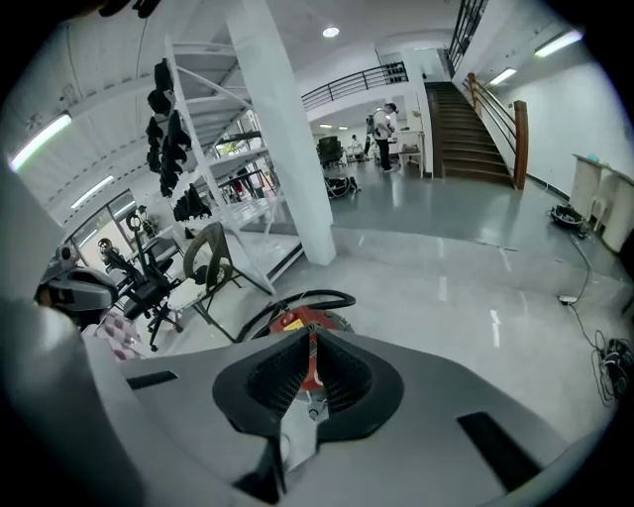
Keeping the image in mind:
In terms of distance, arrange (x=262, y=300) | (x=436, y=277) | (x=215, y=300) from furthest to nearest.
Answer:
(x=215, y=300), (x=262, y=300), (x=436, y=277)

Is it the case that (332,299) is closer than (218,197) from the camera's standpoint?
No

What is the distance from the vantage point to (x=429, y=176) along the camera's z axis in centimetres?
185.1

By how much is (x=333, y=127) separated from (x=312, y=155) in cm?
611.9

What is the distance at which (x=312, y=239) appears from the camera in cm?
123.0

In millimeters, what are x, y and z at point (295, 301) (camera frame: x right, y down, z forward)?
(-135, 351, 1068)

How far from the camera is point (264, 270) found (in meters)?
1.211

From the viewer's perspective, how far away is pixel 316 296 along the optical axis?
1.065 meters

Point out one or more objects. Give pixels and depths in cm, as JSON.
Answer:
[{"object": "white pillar", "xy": [288, 129], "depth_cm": 75.7}, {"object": "red vacuum cleaner", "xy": [299, 321], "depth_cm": 46.6}]

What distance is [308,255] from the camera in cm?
138.7

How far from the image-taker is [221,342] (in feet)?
3.115

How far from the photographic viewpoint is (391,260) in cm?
109.2

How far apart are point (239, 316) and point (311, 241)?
0.864 m

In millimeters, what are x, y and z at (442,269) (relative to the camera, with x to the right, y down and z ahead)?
(901, 113, 864)

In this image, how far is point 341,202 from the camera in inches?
67.96

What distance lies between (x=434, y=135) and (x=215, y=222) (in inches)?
114.24

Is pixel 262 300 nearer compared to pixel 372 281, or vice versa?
pixel 372 281

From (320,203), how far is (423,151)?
211.2 centimetres
